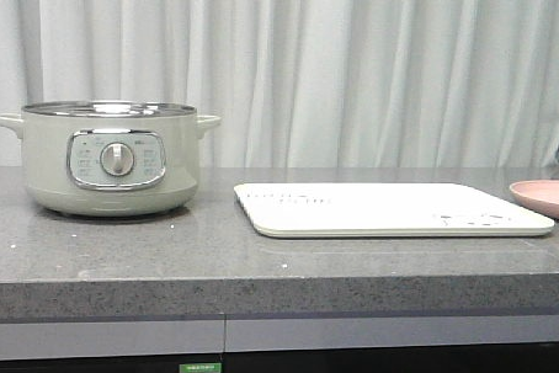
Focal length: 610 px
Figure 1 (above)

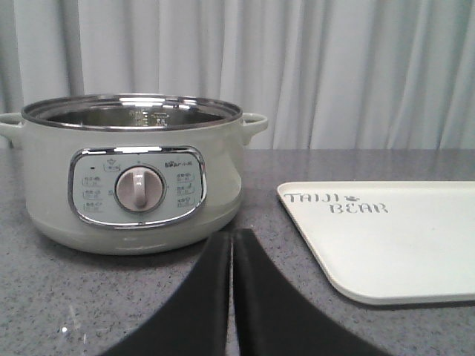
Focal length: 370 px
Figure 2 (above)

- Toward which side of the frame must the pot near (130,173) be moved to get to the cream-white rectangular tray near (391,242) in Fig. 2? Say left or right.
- Right
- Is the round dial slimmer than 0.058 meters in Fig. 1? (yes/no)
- Yes
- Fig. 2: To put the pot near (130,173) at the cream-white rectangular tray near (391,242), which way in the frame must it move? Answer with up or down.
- Down
